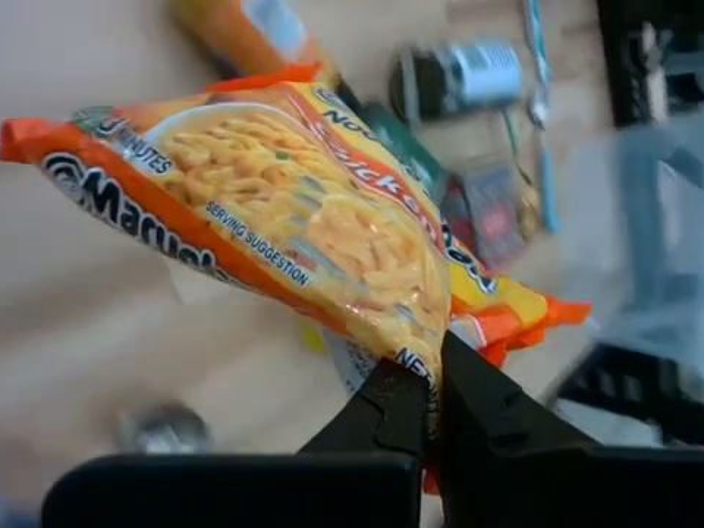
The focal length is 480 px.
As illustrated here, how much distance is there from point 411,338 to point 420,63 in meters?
0.284

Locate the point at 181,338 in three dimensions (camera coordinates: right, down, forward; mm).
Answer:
(-95, 41, 268)

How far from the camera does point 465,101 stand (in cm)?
33.1

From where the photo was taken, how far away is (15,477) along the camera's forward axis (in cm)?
22.4

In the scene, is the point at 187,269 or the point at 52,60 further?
the point at 187,269

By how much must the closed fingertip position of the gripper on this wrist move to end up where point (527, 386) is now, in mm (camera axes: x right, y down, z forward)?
(174, 112, 391)

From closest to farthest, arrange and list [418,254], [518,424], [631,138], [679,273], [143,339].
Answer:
[518,424] → [418,254] → [143,339] → [679,273] → [631,138]

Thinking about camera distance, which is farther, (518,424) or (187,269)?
(187,269)

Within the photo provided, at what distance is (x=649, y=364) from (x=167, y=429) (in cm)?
72.2

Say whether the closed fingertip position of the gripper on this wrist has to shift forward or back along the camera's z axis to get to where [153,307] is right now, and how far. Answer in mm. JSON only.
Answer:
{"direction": "forward", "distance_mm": 150}

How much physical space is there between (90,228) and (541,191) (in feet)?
1.372

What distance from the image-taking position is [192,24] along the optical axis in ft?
0.812

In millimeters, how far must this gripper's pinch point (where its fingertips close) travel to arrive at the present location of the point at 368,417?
44

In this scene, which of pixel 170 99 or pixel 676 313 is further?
pixel 676 313

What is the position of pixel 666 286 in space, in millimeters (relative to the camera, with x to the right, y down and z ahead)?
(294, 21, 427)

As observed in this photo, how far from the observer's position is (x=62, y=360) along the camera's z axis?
234 millimetres

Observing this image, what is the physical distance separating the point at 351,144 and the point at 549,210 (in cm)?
44.6

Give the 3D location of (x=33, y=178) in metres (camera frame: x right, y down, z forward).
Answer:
(-0.146, -0.039, 0.224)

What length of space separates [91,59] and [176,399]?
0.180m

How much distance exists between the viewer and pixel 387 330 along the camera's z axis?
0.275ft

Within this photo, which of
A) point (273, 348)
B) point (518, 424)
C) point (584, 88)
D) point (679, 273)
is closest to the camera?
point (518, 424)

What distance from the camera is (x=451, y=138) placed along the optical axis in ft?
1.315

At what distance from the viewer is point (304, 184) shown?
0.096 metres

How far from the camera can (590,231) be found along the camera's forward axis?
0.500 metres

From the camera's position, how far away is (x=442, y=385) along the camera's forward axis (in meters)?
0.080

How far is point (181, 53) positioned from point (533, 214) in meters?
0.362

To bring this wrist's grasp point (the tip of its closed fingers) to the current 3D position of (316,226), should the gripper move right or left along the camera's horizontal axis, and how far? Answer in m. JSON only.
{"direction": "left", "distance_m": 0.022}
